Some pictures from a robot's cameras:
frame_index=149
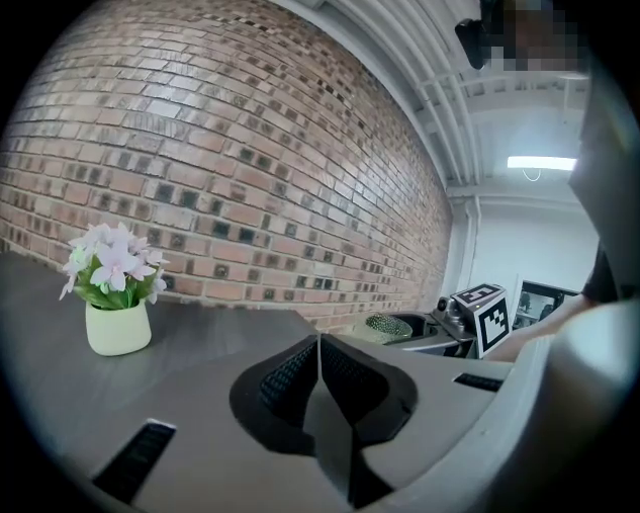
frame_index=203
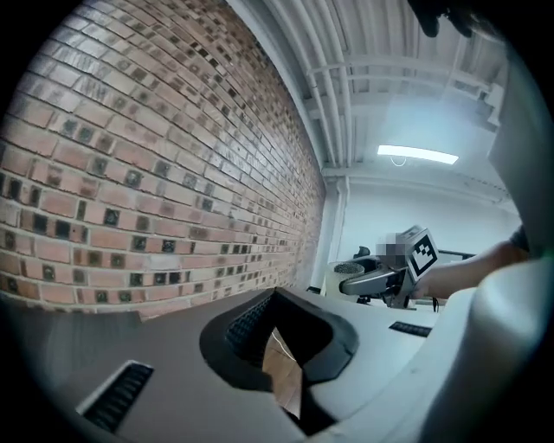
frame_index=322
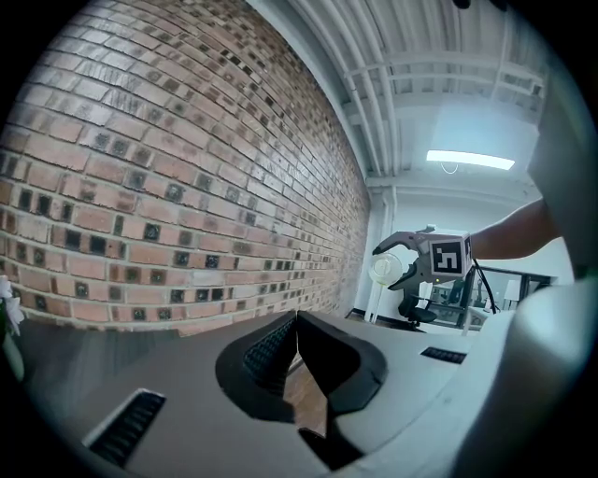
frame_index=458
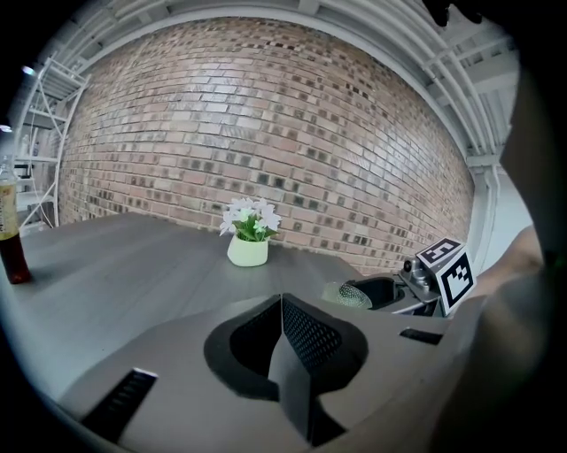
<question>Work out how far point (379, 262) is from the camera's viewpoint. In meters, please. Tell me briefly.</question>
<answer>Depth: 0.778 metres.</answer>
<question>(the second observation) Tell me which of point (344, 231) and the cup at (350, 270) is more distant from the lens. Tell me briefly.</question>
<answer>Point (344, 231) is further.</answer>
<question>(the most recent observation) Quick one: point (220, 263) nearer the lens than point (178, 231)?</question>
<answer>yep</answer>
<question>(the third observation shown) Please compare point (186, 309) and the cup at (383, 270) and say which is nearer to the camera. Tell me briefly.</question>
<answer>the cup at (383, 270)</answer>
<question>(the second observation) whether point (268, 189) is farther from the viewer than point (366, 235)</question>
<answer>nope</answer>
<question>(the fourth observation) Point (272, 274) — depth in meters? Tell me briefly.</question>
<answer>0.377 metres, roughly.</answer>
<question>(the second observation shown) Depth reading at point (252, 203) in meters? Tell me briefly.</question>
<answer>Depth: 0.731 metres.</answer>
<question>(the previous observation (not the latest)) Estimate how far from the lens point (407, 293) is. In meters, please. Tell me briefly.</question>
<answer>The depth is 1.846 metres.</answer>
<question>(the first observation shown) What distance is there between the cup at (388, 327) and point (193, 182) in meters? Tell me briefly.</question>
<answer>Close to 0.563 metres.</answer>
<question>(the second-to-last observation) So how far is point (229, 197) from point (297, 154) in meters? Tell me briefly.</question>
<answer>It comes to 0.468 metres.</answer>
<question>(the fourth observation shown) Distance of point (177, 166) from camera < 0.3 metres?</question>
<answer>nope</answer>
